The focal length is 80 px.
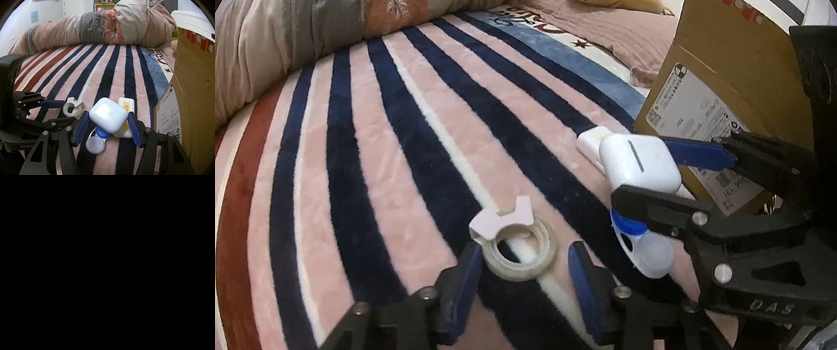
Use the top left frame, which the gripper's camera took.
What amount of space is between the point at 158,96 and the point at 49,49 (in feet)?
2.385

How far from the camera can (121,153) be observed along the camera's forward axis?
112mm

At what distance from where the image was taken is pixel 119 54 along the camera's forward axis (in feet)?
1.168

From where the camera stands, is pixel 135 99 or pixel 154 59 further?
pixel 154 59

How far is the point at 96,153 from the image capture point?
0.364 ft

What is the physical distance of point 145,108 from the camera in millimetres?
173

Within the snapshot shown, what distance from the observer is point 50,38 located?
1.210 ft

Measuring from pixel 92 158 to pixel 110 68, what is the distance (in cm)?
25.4

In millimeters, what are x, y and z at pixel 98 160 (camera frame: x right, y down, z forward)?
(-15, 114, 103)

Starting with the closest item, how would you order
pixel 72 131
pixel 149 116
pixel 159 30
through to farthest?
pixel 72 131
pixel 149 116
pixel 159 30

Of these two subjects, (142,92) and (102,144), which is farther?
(142,92)

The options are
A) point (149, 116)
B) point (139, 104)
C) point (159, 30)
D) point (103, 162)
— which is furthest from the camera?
point (159, 30)

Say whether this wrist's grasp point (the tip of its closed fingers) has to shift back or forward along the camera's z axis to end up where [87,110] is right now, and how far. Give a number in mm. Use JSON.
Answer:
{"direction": "forward", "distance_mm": 40}

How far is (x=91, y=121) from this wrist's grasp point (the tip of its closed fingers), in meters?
0.045

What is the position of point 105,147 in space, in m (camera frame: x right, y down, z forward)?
(-0.003, 0.096, 0.119)

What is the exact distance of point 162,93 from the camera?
0.199 metres

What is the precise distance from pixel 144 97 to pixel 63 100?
192mm

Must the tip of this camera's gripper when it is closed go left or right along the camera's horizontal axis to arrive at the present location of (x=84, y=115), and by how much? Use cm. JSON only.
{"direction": "left", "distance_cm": 3.1}

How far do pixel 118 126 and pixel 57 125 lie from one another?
0.293 ft

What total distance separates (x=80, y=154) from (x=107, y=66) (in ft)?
0.861

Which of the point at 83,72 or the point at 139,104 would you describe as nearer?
the point at 139,104

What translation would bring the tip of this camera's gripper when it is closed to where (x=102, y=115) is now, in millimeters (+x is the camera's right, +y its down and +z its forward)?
(-8, -5, -23)

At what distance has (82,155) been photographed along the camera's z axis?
10.7 centimetres

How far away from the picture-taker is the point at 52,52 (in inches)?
16.52

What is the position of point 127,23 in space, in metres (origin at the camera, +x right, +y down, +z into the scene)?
(0.106, -0.358, 0.314)

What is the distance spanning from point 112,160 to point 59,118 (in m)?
0.112

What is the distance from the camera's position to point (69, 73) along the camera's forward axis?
252mm
